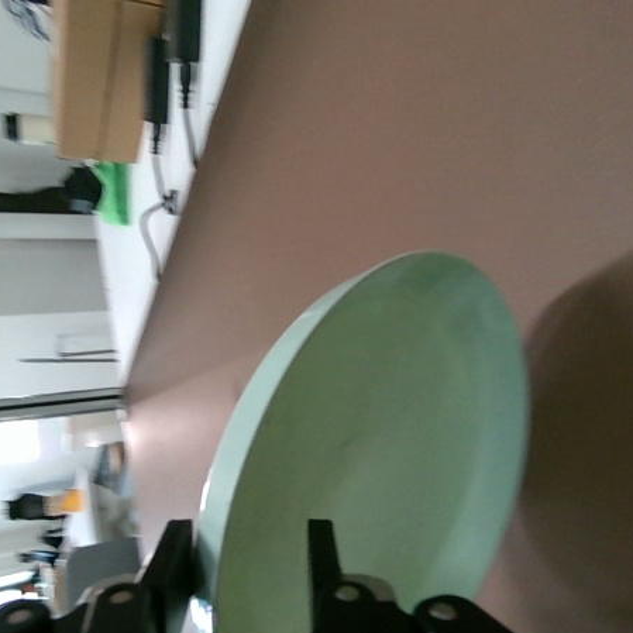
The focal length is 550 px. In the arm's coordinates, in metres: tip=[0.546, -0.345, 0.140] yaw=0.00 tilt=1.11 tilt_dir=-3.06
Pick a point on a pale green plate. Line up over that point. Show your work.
Pale green plate: pixel (378, 423)
Spot straight below the gripper: (262, 547)
Offset right in the picture: about -0.017 m (as if seen from straight overhead; perspective puts the point's pixel right of the landing spot)
Offset up in the picture: about 0.026 m
Picture right, in the arm's axes = (cos(yaw), sin(yaw)) = (cos(0.00), sin(0.00)) = (1.000, 0.000)
Picture up, in the arm's axes = (-sin(yaw), cos(yaw)) = (0.000, 1.000)
Move = offset right * picture right + offset up * picture up = -0.017 * (1.000, 0.000) + 0.026 * (0.000, 1.000) = (-0.017, 0.026) m
Goal = tip + move = (0.546, -0.345) + (-0.017, 0.026) = (0.529, -0.319) m
Length of the move = sqrt((-0.017)^2 + 0.026^2) = 0.031 m
Lined up to begin with (within 0.02 m)? 0.031 >= 0.02, so no
